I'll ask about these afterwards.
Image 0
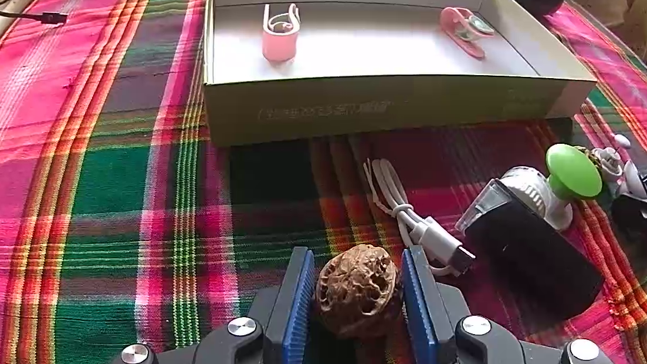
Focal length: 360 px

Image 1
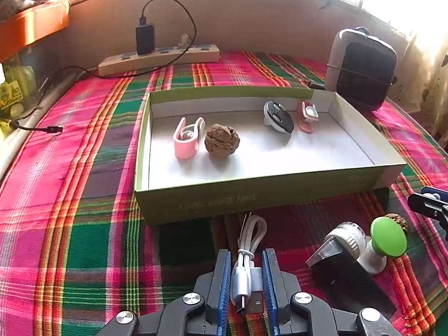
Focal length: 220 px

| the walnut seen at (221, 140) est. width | 3.0 centimetres. |
